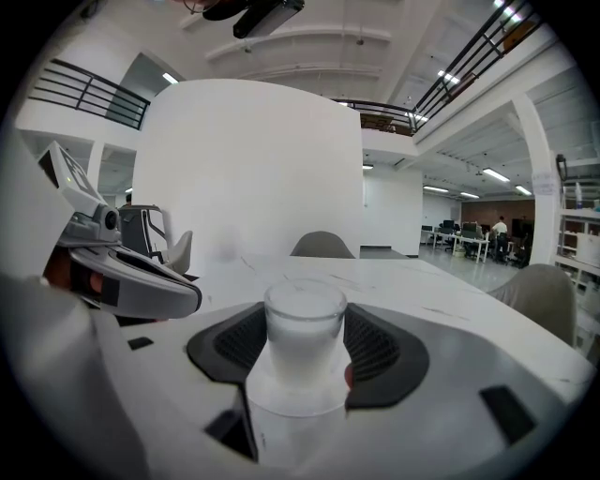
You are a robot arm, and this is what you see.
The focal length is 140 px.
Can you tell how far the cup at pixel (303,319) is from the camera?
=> 7.6cm or so.
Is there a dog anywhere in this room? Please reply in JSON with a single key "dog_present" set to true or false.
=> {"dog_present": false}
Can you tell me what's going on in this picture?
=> A gripper with black ridged fingers holds a clear cup with something white in it over a white table, while another robotic device sits to the left and an open office with a balcony stretches out behind.
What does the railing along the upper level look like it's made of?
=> It appears to be made of dark-painted metal bars.
